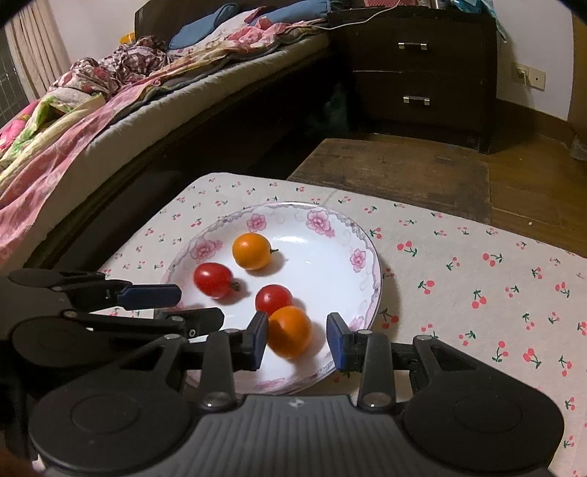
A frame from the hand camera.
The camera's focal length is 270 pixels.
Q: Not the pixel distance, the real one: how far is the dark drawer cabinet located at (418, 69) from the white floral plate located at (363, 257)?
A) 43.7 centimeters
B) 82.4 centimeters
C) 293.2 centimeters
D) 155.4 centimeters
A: B)
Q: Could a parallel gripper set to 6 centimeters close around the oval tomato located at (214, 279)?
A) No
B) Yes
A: B)
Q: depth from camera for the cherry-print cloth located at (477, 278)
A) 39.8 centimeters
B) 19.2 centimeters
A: B)
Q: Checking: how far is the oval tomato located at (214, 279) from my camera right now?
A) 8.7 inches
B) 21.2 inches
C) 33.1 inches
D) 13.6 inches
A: A)
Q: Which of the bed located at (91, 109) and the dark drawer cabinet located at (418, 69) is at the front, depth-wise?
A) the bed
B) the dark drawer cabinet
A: A)
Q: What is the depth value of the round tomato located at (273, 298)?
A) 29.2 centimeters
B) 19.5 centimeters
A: B)
